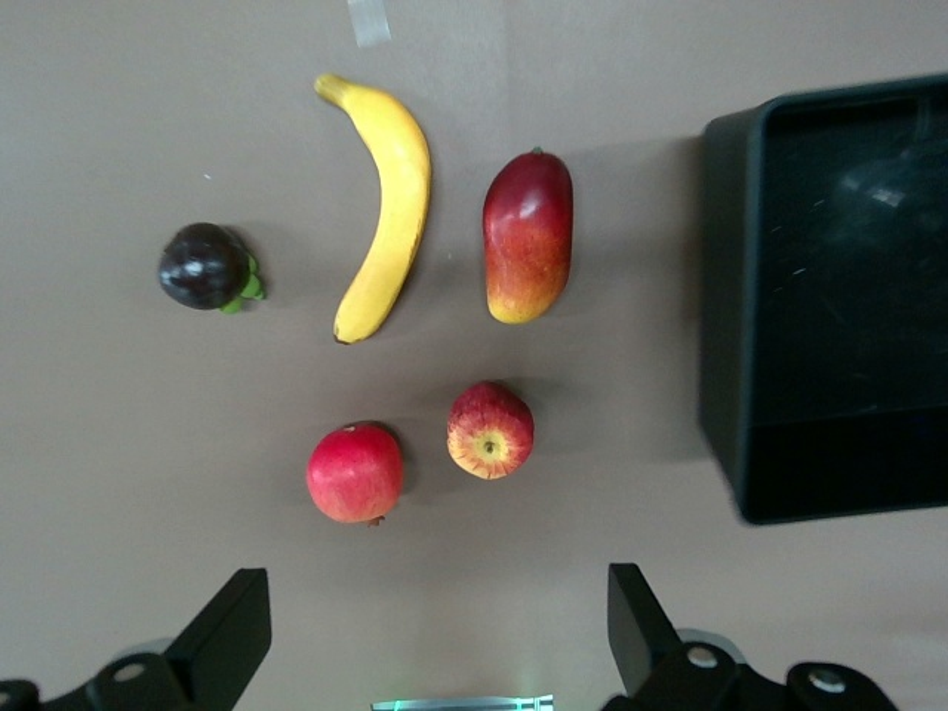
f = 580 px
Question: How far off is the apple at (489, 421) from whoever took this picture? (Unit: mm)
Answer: 429

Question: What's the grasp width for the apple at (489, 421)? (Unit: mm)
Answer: 71

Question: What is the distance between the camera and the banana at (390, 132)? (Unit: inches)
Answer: 15

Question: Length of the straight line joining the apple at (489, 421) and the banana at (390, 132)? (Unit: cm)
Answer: 21

